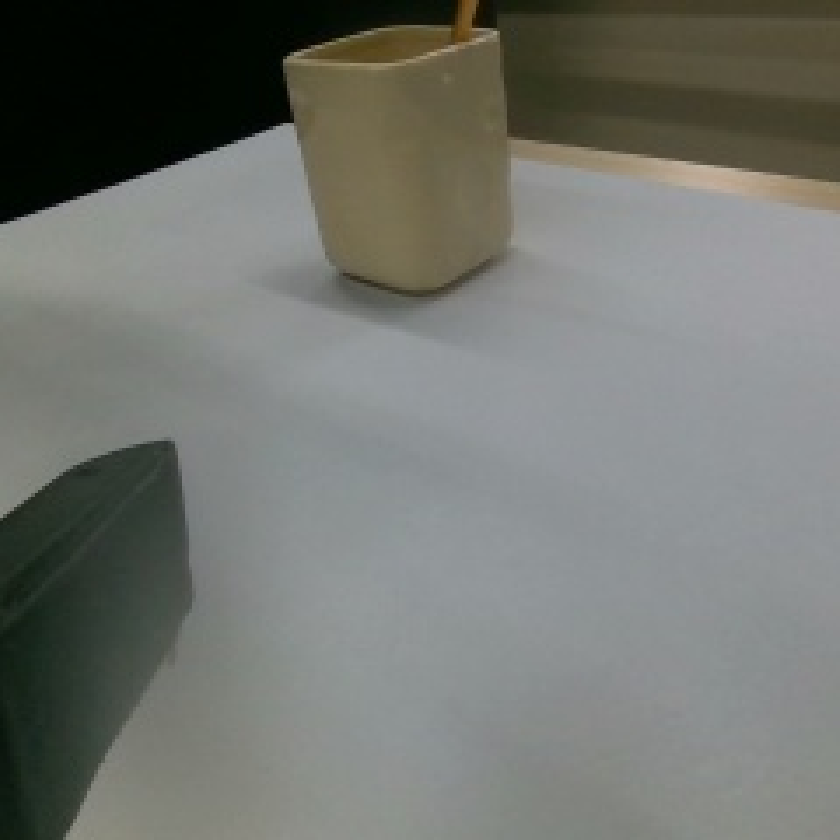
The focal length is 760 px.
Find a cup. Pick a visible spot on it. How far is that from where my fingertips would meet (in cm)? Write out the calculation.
Where the fingertips would meet: at (535, 462), depth ≈ 11.2 cm
Cup: at (404, 159), depth ≈ 33.4 cm
Ahead = object depth − fingertip depth = 33.4 − 11.2 = 22.2 cm
Right of the fingertips ≈ -4.0 cm
Down from the fingertips ≈ -12.0 cm
Total distance = √(ahead² + right² + down²) = √(22.2² + (-4.0)² + (-12.0)²) = 25.6 cm
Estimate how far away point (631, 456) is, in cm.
26.5
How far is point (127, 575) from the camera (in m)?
0.076
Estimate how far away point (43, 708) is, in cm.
6.3
